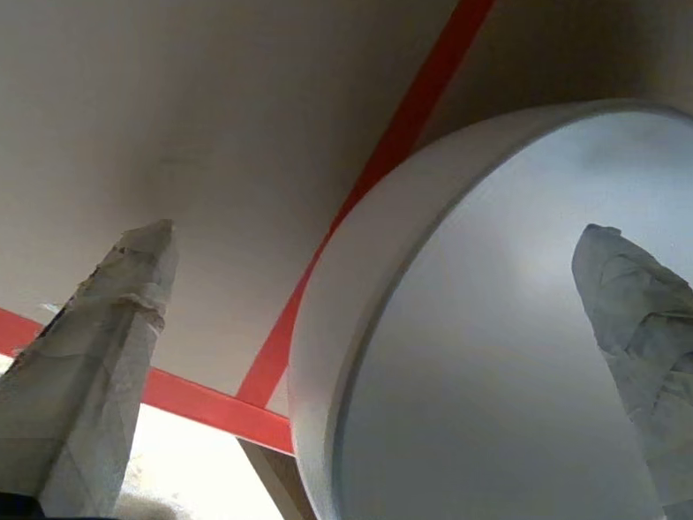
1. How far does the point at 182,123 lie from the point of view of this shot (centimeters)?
12.7 centimeters.
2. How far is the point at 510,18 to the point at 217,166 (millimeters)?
91 millimeters.
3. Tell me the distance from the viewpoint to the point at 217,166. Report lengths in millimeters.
134 millimeters.
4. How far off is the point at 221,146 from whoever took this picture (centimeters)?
13.3 centimeters.
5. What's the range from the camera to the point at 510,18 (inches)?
6.3 inches.
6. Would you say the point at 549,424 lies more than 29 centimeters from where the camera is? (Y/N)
N.
